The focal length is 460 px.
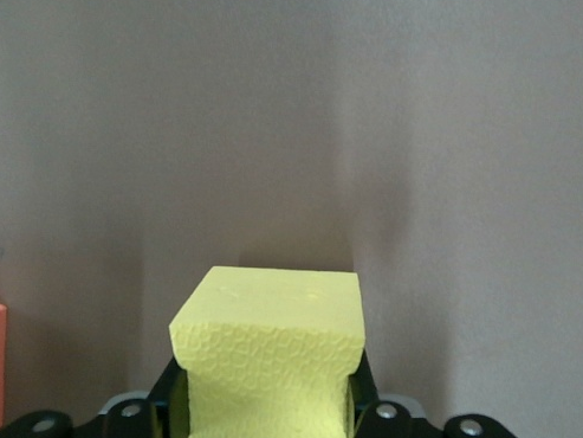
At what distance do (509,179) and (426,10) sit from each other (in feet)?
0.250

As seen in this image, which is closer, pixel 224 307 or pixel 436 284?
pixel 224 307

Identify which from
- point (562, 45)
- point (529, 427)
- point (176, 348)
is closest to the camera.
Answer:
point (176, 348)

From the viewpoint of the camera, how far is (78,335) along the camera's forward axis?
21.4 cm

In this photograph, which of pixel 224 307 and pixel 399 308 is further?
pixel 399 308

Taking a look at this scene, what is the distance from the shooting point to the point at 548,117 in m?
0.182

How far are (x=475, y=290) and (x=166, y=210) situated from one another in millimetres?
138

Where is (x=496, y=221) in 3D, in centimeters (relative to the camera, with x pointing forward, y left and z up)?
(18.9, -8.5, -0.1)

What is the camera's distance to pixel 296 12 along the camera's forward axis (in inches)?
7.32

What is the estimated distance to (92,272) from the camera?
0.209 m

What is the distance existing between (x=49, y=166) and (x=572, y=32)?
0.227 m

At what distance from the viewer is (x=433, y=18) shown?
181 mm

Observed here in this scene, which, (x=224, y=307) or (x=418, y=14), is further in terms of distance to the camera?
(x=418, y=14)

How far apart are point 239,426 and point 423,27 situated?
6.36 inches

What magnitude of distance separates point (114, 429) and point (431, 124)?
154 millimetres

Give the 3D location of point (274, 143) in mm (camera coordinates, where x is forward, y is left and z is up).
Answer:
(194, 7, 32)

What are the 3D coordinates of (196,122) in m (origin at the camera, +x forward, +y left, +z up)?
(0.196, 0.040, 0.041)

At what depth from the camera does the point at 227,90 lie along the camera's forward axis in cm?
19.3

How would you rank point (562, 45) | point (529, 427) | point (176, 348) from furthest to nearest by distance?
point (529, 427) > point (562, 45) > point (176, 348)

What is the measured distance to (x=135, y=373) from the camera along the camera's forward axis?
8.42 inches

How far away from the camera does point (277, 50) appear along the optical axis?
0.189 metres

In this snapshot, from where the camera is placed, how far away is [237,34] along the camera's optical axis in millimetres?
189

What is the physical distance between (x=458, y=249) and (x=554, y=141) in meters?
0.058
